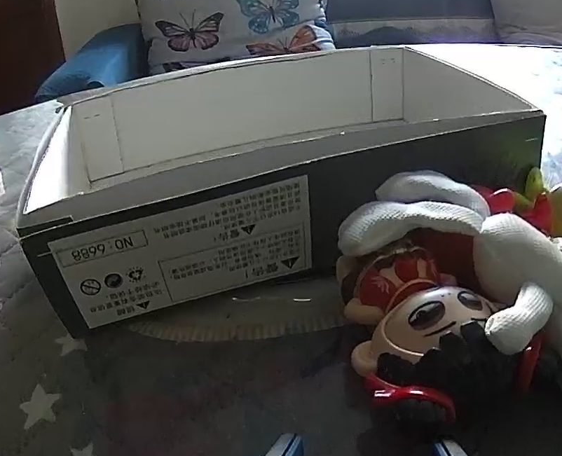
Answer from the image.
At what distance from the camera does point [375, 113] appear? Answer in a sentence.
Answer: The distance from the camera to point [375, 113] is 43.3 centimetres.
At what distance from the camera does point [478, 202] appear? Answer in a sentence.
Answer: The distance from the camera to point [478, 202] is 21.0 centimetres.
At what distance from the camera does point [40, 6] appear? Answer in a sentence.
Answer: The distance from the camera to point [40, 6] is 191.9 centimetres.
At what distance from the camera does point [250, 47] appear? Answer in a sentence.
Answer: The distance from the camera to point [250, 47] is 160.0 centimetres.
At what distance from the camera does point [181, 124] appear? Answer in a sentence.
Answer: The distance from the camera to point [181, 124] is 39.6 centimetres.
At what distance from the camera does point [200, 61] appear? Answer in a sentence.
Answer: The distance from the camera to point [200, 61] is 160.2 centimetres.
